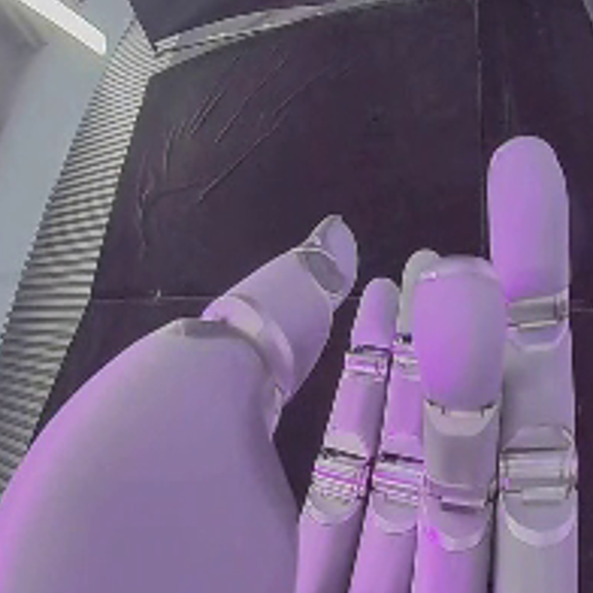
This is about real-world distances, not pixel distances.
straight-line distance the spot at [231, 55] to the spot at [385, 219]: 78.1 cm
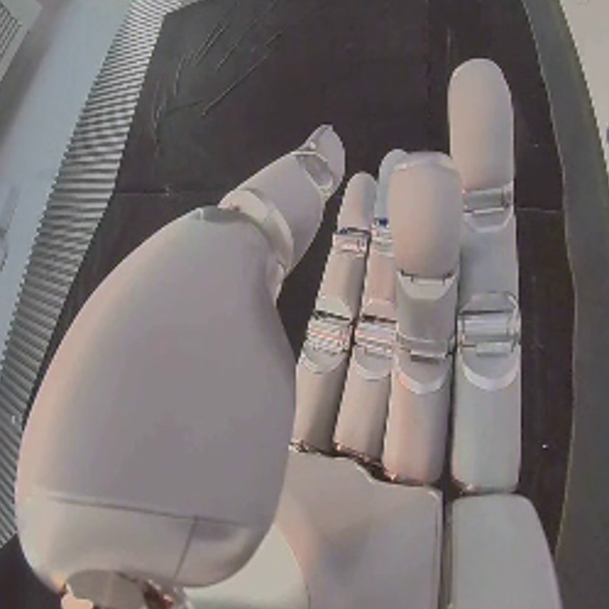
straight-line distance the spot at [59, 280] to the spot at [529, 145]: 149.8 cm
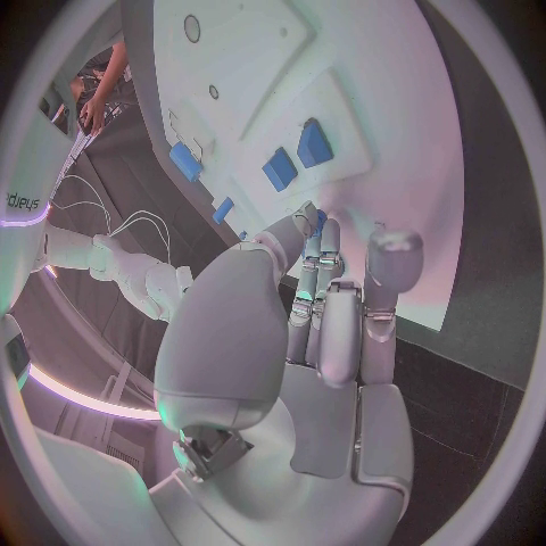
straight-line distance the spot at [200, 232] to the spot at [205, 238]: 5.6 cm
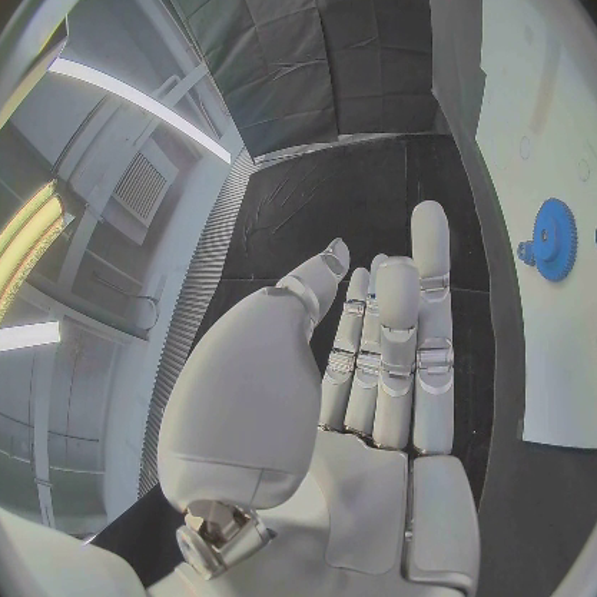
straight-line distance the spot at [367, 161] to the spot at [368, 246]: 48.7 cm
